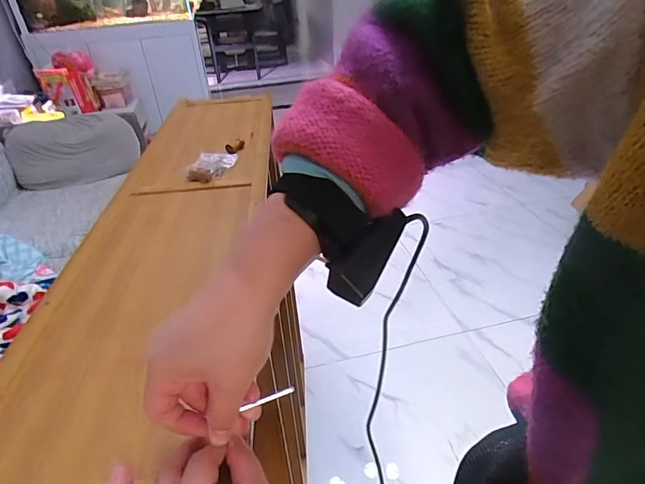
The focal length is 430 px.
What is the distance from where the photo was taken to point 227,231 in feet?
1.82

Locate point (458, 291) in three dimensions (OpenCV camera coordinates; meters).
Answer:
(0.591, 0.214, 1.850)

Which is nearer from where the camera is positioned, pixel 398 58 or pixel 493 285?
pixel 398 58

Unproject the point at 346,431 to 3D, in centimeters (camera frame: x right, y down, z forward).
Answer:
(8.4, 66.3, 149.6)

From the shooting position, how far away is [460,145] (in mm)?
281

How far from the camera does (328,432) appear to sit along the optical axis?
1505 mm

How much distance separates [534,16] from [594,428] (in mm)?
248

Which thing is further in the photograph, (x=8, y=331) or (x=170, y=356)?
(x=8, y=331)

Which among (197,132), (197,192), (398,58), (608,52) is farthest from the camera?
(197,132)

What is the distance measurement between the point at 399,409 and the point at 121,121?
69.28 inches

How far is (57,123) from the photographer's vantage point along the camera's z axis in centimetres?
186.2

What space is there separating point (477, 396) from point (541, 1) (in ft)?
4.67

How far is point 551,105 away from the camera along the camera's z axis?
9.19 inches

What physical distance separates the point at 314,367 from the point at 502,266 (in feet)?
3.33

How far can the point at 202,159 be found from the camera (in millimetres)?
711

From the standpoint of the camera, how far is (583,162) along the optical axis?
273 mm

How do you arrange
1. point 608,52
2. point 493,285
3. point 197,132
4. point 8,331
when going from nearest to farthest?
point 608,52 < point 197,132 < point 8,331 < point 493,285

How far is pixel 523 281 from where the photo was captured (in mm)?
1890

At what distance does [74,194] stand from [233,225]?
147.8 cm

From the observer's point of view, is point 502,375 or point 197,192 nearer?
point 197,192

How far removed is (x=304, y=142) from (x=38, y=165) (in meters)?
1.93

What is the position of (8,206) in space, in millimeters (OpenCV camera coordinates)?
(-1252, -142, 1705)

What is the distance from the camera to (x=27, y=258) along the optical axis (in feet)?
4.74
